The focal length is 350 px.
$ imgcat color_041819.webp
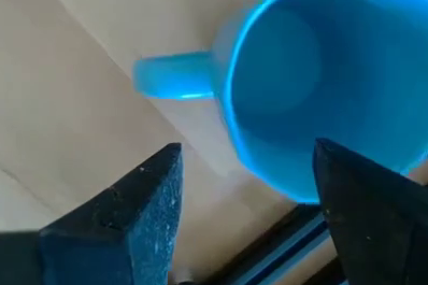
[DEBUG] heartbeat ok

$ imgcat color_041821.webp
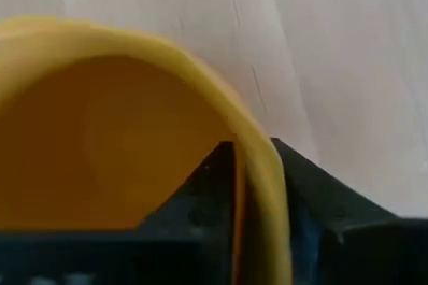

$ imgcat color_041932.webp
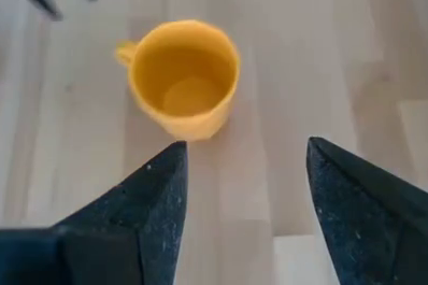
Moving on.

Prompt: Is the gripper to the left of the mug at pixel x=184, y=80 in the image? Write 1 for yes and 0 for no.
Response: 0

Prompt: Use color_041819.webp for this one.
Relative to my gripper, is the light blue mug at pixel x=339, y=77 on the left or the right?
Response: It's right for the light blue mug at pixel x=339, y=77.

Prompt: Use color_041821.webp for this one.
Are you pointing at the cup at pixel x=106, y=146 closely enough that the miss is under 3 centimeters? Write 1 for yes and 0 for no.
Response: 0

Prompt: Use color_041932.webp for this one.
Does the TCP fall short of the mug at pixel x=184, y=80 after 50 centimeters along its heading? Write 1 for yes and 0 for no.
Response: 0

